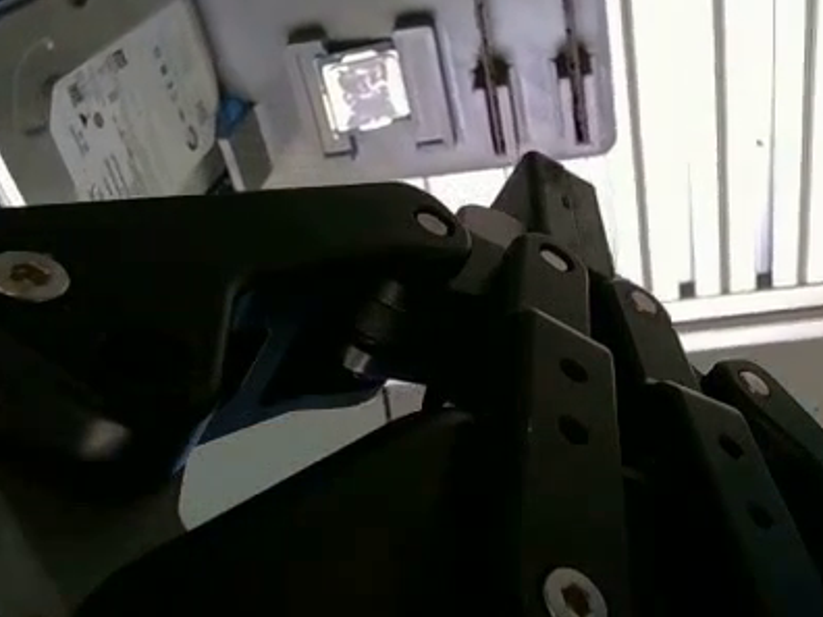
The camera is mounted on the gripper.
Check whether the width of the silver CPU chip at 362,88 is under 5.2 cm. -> Yes
